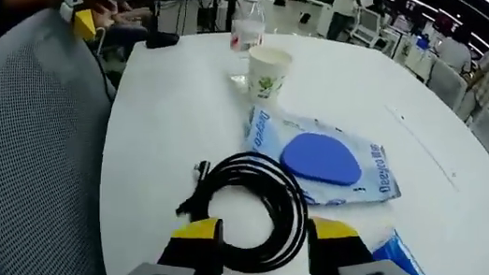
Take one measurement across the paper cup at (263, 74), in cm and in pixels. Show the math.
Real size: about 5.7 cm
Endpoints: (249, 74), (285, 76)
Size in pixels = sqrt((285 - 249)^2 + (76 - 74)^2) = 36 px
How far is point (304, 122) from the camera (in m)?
0.290
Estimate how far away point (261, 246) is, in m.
0.165
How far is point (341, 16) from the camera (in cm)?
300.4
